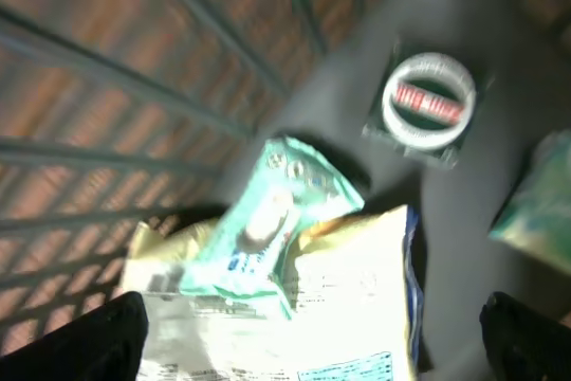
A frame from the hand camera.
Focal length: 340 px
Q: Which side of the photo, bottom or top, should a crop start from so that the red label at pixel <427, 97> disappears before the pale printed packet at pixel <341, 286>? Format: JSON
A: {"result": "top"}
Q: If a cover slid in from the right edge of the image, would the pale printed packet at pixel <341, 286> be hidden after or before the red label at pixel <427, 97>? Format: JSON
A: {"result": "after"}
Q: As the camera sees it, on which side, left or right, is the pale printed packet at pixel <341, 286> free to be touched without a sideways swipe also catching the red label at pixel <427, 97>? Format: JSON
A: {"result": "left"}
